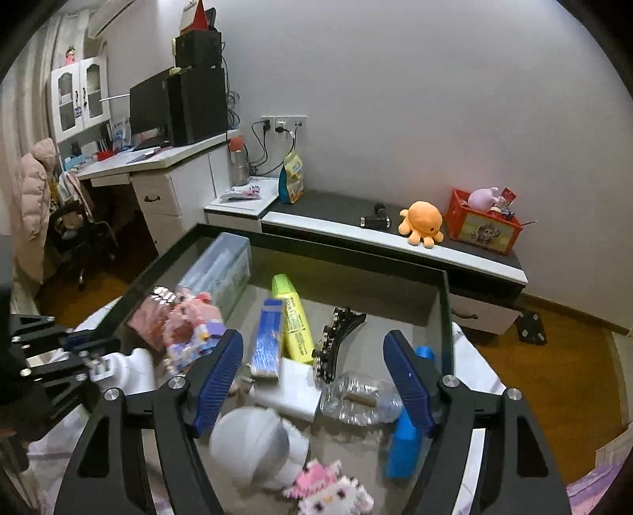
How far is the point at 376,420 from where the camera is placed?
5.79 inches

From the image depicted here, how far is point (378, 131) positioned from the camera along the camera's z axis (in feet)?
3.048

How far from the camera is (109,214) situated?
1.360m

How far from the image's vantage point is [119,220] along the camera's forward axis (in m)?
1.667

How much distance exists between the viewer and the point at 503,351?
0.897 metres

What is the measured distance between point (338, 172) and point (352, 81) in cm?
46.0

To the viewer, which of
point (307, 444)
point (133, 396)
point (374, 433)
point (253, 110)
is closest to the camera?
point (133, 396)

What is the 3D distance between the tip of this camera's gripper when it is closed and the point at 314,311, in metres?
0.111

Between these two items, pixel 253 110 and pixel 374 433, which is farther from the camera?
pixel 253 110

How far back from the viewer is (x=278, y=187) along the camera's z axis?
1.061m

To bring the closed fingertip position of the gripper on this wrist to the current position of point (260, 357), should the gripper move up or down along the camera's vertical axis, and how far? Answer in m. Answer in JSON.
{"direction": "down", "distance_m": 0.025}

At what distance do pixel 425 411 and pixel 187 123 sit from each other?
1183 mm

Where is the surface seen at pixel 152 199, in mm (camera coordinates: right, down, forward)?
(-695, -315, 871)

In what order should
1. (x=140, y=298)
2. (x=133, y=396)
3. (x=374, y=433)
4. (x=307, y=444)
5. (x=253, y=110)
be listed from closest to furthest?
(x=133, y=396), (x=307, y=444), (x=374, y=433), (x=140, y=298), (x=253, y=110)

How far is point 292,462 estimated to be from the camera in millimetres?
115

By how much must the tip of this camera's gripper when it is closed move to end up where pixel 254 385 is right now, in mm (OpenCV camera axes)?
(-42, 45, 30)

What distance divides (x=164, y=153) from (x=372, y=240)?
0.954m

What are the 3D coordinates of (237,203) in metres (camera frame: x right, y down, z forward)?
(-0.329, -0.302, 1.024)

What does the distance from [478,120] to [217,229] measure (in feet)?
3.684

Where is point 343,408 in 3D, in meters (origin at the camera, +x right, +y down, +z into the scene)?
(0.023, 0.095, 0.150)

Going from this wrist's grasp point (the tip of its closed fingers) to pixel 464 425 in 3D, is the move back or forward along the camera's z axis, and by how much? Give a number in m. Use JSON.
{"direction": "back", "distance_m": 0.080}

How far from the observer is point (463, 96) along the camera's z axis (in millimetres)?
675

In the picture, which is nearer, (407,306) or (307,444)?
(307,444)

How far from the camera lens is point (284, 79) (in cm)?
87.9

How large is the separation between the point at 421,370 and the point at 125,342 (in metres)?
0.241

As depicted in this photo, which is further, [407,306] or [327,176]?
[327,176]

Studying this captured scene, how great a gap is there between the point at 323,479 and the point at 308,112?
4.002 feet
